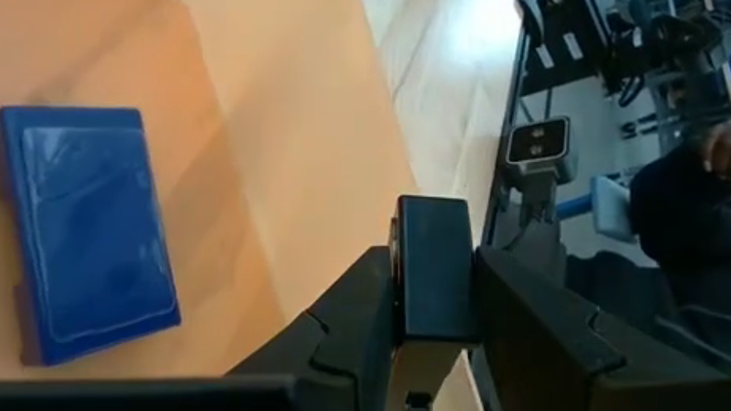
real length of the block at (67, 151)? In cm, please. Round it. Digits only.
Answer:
6
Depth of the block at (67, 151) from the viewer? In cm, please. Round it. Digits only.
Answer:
12
